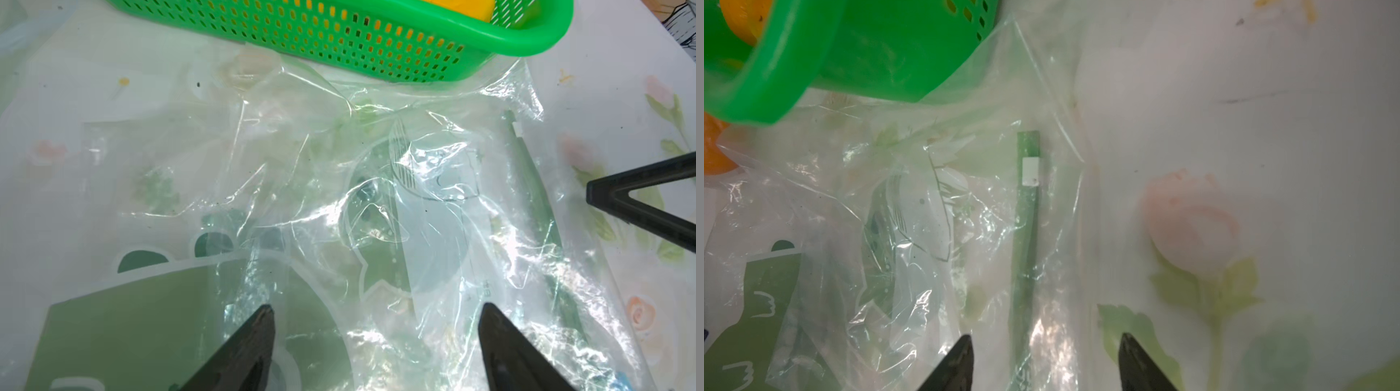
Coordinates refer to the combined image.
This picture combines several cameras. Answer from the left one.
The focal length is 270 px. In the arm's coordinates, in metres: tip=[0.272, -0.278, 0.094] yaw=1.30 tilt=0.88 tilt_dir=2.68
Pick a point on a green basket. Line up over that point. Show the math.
Green basket: pixel (294, 16)
Where the gripper would land: (350, 305)
Offset right in the image ~ -0.050 m
Offset up in the image ~ 0.168 m
Image right, in the arm's axes = (cos(yaw), sin(yaw)) = (cos(1.30), sin(1.30)) = (0.267, 0.964)
Image up, in the arm's axes = (-sin(yaw), cos(yaw)) = (-0.964, 0.267)
Move = offset right * image right + offset up * image up = -0.050 * (0.267, 0.964) + 0.168 * (-0.964, 0.267) = (-0.175, -0.003) m
Target = tip + move = (0.272, -0.278) + (-0.175, -0.003) = (0.097, -0.281) m
Distance to move = sqrt((-0.175)**2 + (-0.003)**2) = 0.175 m
Lined up to begin with (within 0.02 m)? 0.175 >= 0.02, so no
